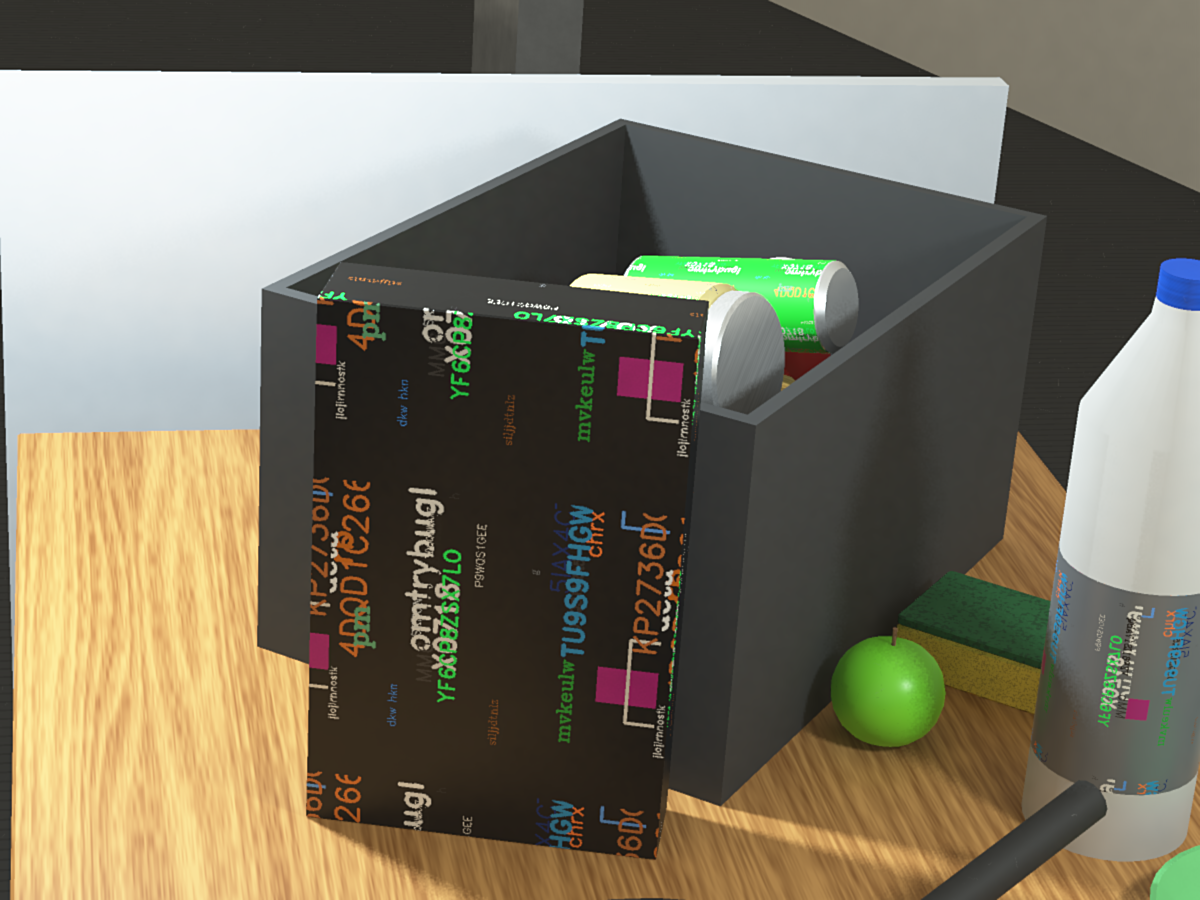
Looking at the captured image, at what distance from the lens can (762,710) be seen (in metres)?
1.465

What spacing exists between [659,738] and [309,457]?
27.5 centimetres

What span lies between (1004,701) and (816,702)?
11.3 centimetres

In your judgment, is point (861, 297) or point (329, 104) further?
point (329, 104)

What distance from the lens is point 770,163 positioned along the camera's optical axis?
1752 mm

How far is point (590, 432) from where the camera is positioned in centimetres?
130.4

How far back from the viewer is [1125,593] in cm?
136.2

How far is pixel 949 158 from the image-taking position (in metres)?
1.985

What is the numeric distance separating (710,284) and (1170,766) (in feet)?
1.135

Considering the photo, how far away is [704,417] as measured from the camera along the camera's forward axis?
1.370 metres

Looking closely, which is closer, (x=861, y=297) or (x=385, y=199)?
(x=861, y=297)

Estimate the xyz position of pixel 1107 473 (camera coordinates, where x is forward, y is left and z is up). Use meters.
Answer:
(1.347, -0.249, -0.012)

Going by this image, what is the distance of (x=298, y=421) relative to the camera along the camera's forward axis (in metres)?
1.503

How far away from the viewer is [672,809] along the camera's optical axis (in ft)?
4.727

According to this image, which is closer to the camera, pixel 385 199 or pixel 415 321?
pixel 415 321

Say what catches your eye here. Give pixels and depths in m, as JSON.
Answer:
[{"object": "bottle", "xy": [1130, 594], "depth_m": 1.361}]

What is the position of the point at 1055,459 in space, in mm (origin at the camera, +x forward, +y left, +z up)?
(3606, -599, -13)

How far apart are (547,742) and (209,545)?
0.390 meters
